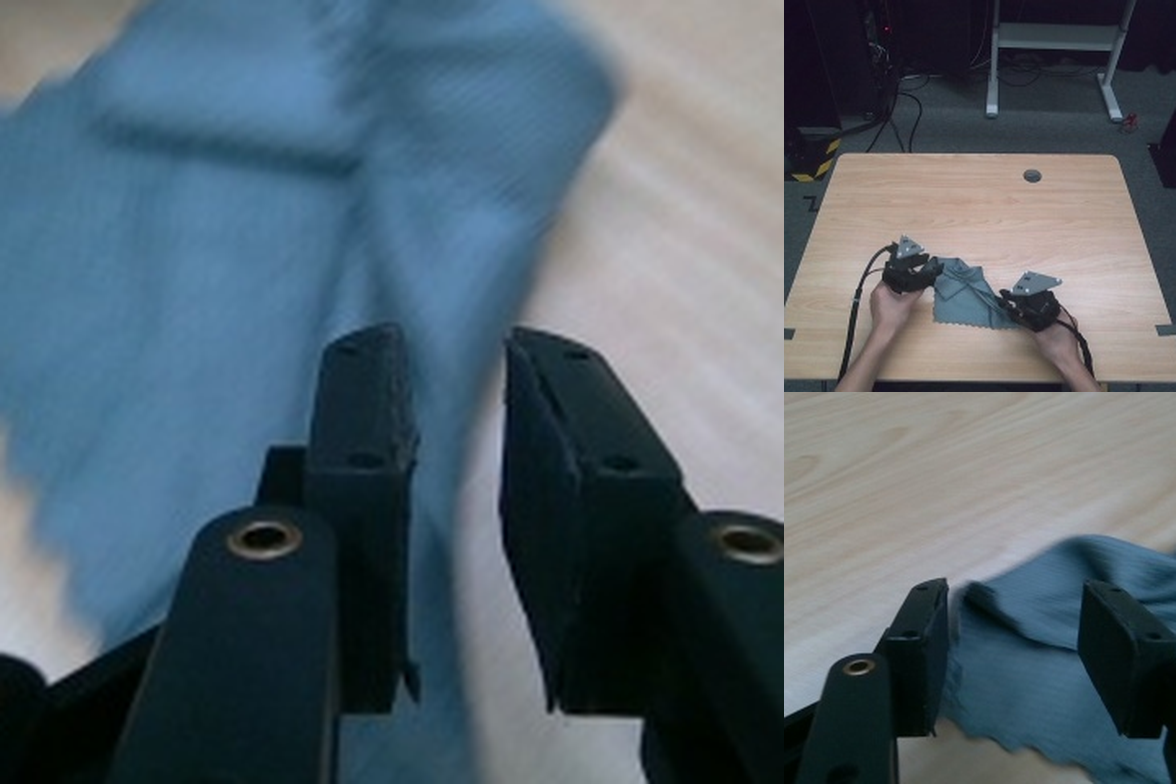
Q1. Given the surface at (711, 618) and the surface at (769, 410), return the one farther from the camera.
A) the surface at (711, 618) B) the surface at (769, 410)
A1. B

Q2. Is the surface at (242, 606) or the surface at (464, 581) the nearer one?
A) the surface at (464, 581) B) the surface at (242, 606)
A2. B

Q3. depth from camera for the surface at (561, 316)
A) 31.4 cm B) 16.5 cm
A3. B

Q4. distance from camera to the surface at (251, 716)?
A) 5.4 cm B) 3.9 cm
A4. A

